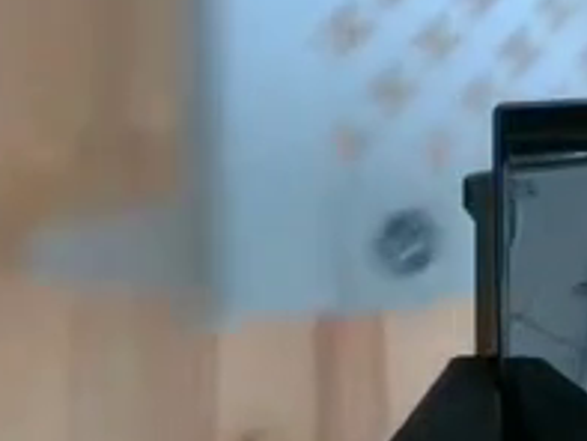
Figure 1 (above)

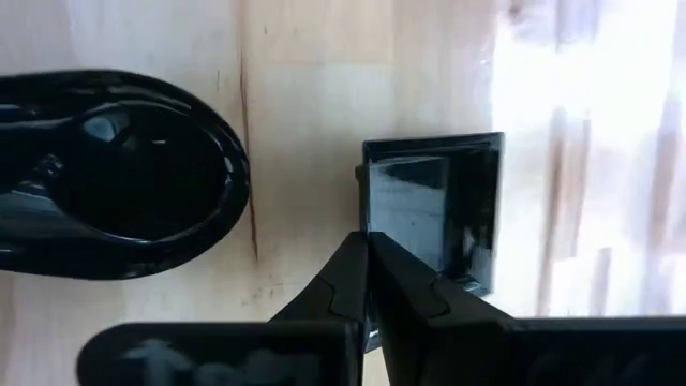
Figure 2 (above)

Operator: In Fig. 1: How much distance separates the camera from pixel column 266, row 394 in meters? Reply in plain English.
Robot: Estimated at 0.298 meters.
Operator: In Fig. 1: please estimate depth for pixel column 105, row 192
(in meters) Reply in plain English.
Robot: Around 0.281 meters.
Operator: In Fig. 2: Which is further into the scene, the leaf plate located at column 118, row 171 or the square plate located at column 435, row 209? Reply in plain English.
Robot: The square plate is deeper.
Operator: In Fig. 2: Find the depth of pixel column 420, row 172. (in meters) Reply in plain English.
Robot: Roughly 0.126 meters from the viewpoint.
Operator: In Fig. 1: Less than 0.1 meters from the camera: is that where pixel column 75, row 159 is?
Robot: nope
